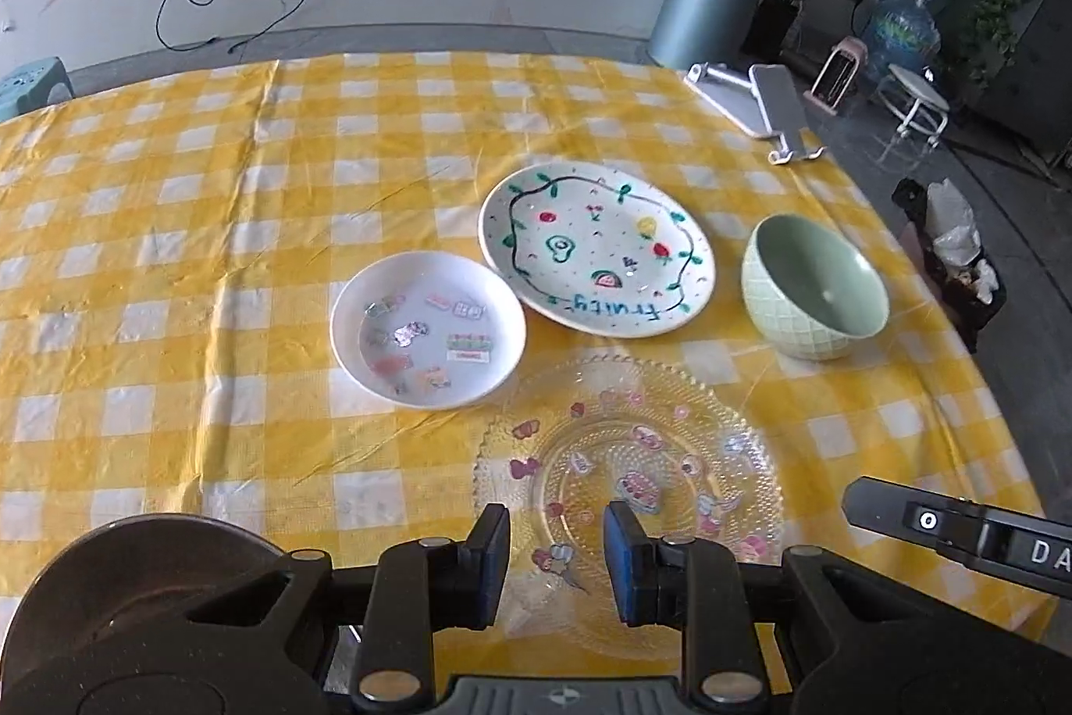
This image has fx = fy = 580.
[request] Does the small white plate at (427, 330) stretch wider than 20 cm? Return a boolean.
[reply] False
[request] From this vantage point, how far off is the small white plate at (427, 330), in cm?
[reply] About 29.7 cm.
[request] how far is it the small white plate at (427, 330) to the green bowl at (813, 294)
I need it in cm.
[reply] About 25.1 cm.
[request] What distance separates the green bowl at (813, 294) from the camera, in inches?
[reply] About 14.4 in.
